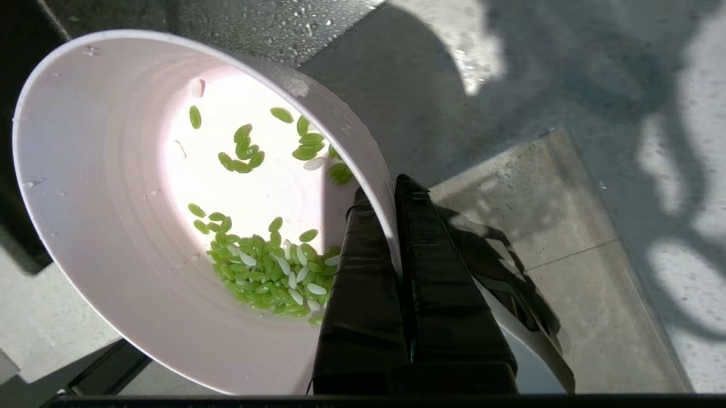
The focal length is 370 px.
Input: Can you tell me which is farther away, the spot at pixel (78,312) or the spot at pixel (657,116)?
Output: the spot at pixel (78,312)
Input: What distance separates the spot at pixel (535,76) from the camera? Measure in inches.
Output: 6.9 in
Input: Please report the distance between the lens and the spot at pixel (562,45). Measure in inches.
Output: 6.6 in
